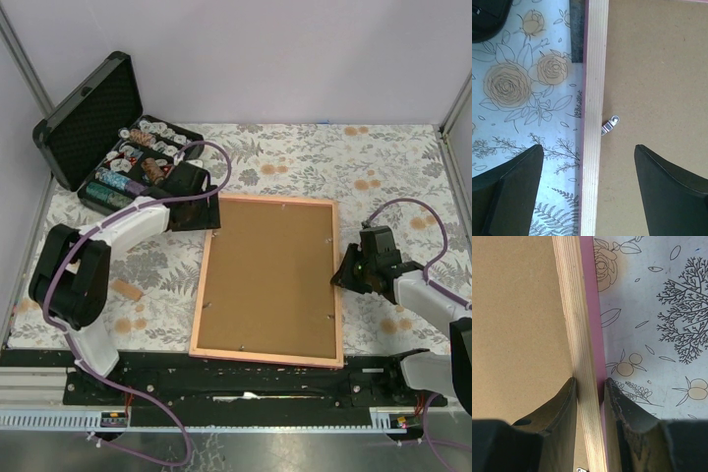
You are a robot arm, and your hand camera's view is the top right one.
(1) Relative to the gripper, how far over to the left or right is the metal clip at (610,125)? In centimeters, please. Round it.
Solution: 2 centimeters to the right.
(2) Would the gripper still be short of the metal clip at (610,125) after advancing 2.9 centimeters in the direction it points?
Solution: Yep.
